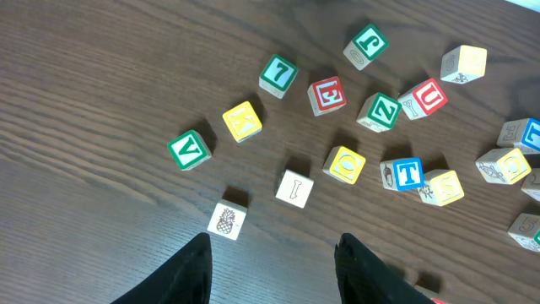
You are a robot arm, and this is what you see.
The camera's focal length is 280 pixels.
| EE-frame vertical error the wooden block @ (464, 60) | Up by 0.03m |
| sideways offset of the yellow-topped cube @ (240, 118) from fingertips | Left by 0.03m |
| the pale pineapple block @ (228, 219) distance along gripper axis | 0.14m |
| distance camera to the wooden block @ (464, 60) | 0.29m |
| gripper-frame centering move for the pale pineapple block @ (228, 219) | Left by 0.04m; down by 0.10m |
